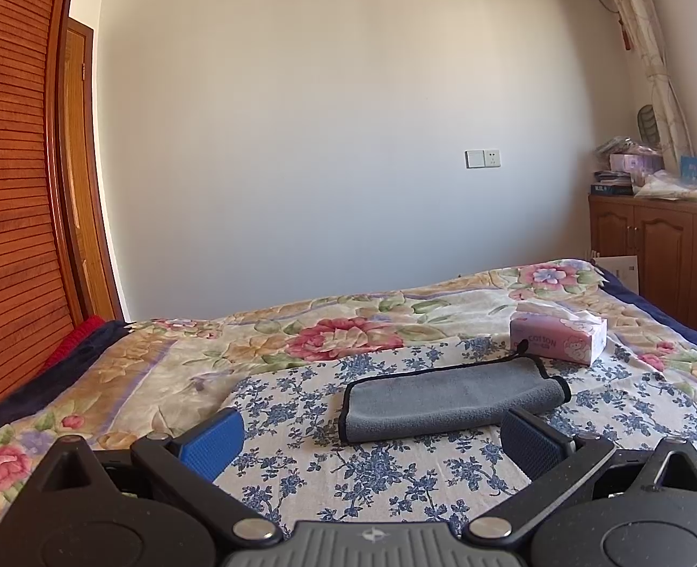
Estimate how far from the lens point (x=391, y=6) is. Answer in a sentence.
The z-distance from the camera to point (x=391, y=6) is 166 cm.

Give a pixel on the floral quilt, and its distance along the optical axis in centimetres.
(x=318, y=334), 97 cm

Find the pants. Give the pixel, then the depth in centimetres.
No pants in view, so I can't say.

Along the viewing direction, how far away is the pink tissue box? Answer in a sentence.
The distance between the lens and the pink tissue box is 58 cm.

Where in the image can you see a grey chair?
I can't find the grey chair in this picture.

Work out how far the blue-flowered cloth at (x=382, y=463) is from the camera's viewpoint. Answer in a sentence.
From where the picture was taken, the blue-flowered cloth at (x=382, y=463) is about 42 cm away.

